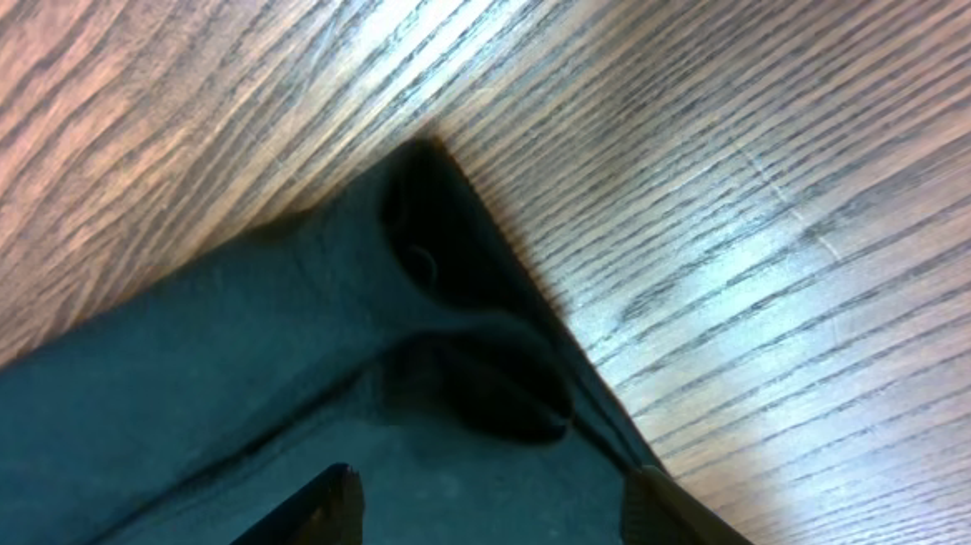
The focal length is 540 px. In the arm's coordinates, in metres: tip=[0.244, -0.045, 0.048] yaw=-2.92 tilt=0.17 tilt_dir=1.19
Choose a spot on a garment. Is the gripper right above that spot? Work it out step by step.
Garment: pixel (356, 343)
Spot straight below the gripper: (512, 315)
Error right in the picture ~ -0.044 m
Error up in the picture ~ -0.013 m
Picture right, in the arm's axes = (cos(yaw), sin(yaw)) = (cos(-2.92), sin(-2.92)) = (-0.976, -0.220)
Picture up, in the arm's axes = (-sin(yaw), cos(yaw)) = (0.220, -0.976)
Move = error right * picture right + error up * picture up = -0.044 * (-0.976, -0.220) + (-0.013) * (0.220, -0.976) = (0.040, 0.022) m
New position = tip + move = (0.244, -0.045) + (0.040, 0.022) = (0.284, -0.023) m
Length of the move = sqrt(0.040**2 + 0.022**2) = 0.046 m
Lined up (within 0.02 m)? 0.046 >= 0.02, so no
